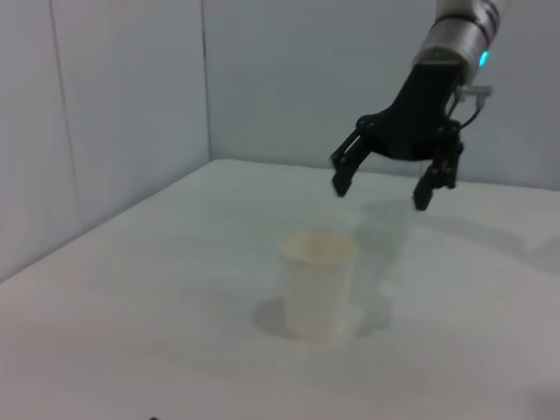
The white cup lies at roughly 0.439 metres from the camera.
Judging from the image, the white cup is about 0.096 metres long.
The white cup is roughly 0.054 metres across.
